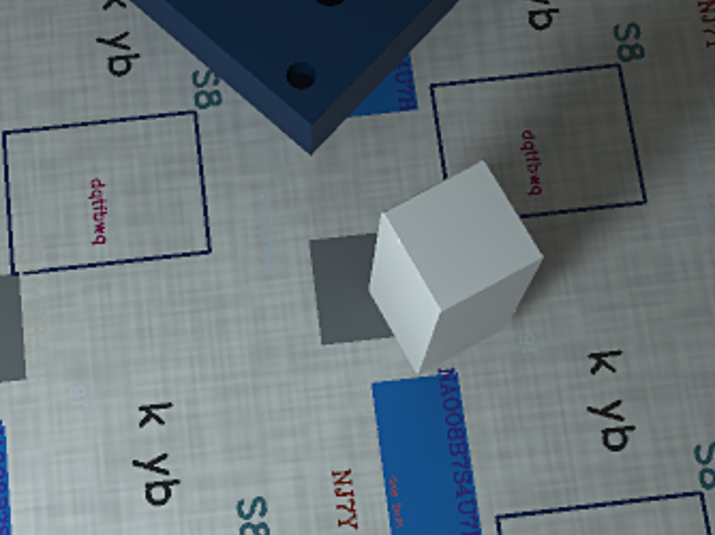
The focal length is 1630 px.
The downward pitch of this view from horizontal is 75 degrees.
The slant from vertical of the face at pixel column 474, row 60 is 90 degrees.
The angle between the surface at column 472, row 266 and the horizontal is 0 degrees.
